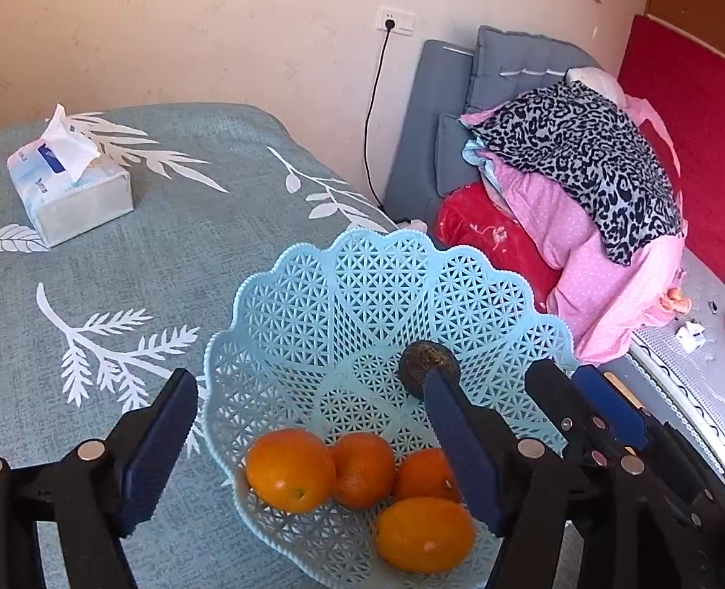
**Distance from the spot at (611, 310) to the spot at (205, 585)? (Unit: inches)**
47.9 inches

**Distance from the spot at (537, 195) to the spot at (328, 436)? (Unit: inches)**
48.4 inches

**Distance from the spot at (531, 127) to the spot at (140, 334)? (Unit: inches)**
58.2 inches

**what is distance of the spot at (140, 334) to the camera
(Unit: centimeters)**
21.5 centimeters

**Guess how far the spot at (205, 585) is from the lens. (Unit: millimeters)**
129 millimeters

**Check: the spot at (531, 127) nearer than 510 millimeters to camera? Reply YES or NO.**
NO

